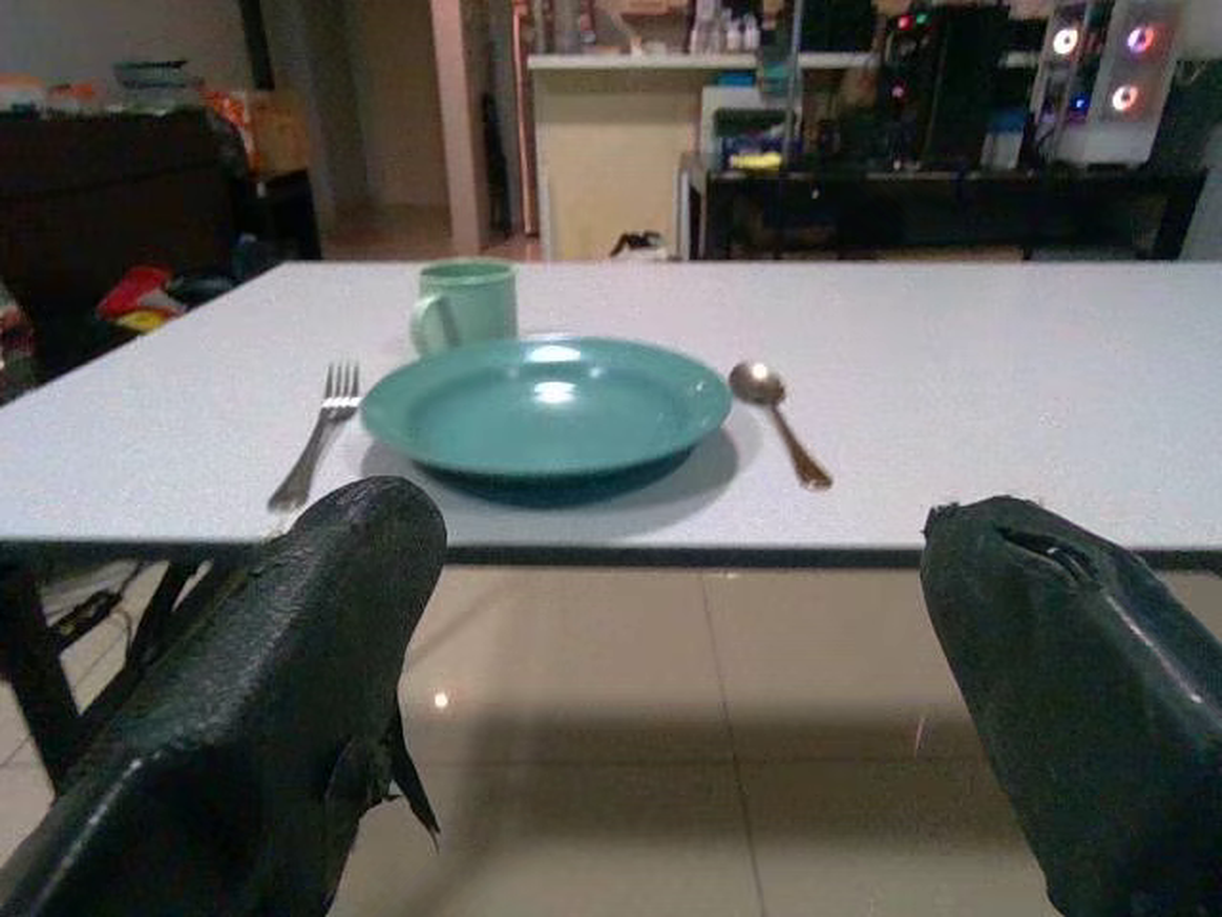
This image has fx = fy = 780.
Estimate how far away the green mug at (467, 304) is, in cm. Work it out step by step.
Real size: about 7.5 cm
Endpoints: (414, 307), (515, 303)
Size in the image = sqrt((515 - 414)^2 + (307 - 303)^2) = 101 px
Distance from the camera = focal length * real size / size in the image = 780 * 7.5 / 101 = 57.9 cm
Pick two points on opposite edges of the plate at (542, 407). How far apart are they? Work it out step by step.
Real size: about 21.4 cm
Endpoints: (364, 420), (728, 394)
Size in the image = sqrt((728 - 364)^2 + (420 - 394)^2) = 365 px
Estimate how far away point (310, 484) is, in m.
0.45
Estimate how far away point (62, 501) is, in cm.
43.9
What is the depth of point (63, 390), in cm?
58.8
